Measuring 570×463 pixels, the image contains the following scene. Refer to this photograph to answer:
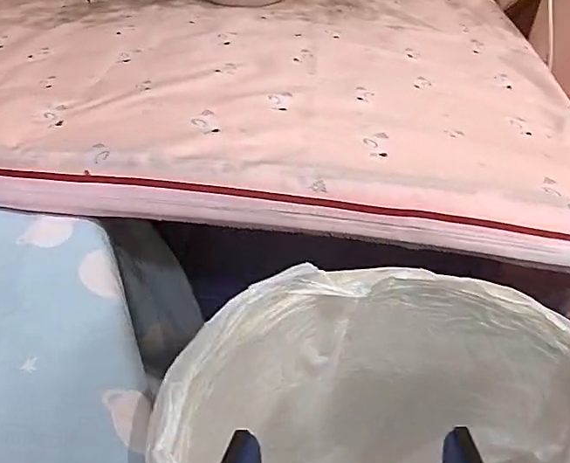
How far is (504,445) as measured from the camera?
1.022ft

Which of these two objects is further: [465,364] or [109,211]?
[109,211]

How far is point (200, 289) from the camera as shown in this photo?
0.568 meters

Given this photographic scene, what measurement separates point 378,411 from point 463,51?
1.443ft

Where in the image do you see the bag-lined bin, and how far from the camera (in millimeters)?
[392, 398], 343 millimeters

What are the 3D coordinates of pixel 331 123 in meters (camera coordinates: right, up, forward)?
(0.034, 0.082, 0.401)

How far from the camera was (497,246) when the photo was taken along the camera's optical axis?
32.5 centimetres

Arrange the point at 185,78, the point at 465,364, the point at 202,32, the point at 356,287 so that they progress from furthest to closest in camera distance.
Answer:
1. the point at 202,32
2. the point at 185,78
3. the point at 465,364
4. the point at 356,287

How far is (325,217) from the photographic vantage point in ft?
1.099

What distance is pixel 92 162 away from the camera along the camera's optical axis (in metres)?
0.341

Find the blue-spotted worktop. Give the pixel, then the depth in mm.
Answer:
(17, 363), 251 mm

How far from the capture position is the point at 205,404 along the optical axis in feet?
0.740

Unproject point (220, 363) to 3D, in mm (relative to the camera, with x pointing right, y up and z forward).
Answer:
(-30, -60, 239)

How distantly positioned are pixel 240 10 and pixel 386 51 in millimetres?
202

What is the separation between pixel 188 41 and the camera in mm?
533

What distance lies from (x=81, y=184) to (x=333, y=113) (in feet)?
0.650

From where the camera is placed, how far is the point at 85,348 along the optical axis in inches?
10.36

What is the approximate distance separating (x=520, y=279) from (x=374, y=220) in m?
0.123

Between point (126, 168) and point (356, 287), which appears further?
point (126, 168)
